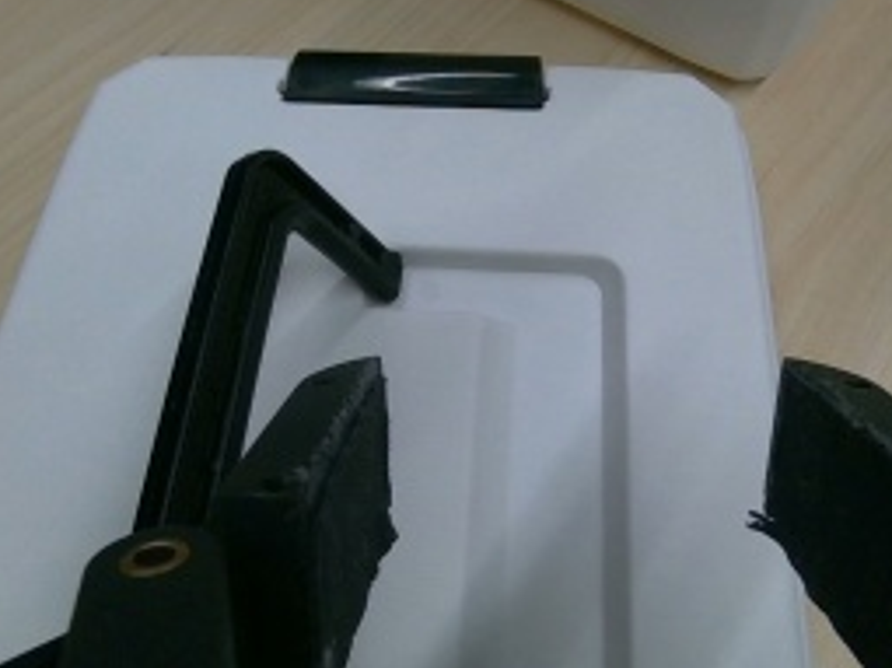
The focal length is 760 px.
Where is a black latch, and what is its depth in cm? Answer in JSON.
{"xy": [411, 82], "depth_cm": 19.5}
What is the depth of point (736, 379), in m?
0.165
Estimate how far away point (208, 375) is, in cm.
11.9
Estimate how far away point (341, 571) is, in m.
0.079
